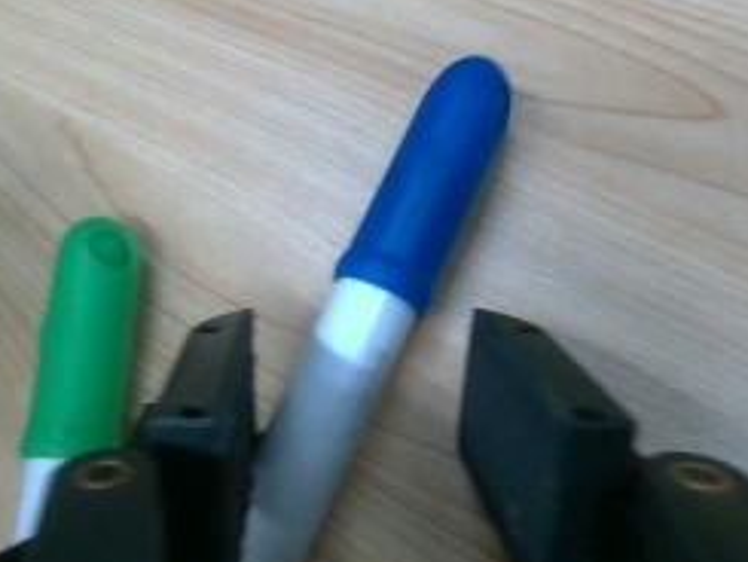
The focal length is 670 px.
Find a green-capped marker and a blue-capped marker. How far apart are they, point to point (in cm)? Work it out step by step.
Green-capped marker: at (77, 331), depth ≈ 12.2 cm
Blue-capped marker: at (383, 297), depth ≈ 10.9 cm
Offset across the image ≈ 5.5 cm
Depth offset = 12.2 - 10.9 = 1.3 cm
Distance = √(offset across the image² + depth offset²) = √(5.5² + 1.3²) = 5.7 cm
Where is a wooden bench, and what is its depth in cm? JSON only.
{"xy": [722, 203], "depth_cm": 11.0}
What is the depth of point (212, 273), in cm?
13.3
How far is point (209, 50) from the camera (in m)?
0.151
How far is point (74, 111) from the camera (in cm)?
15.6
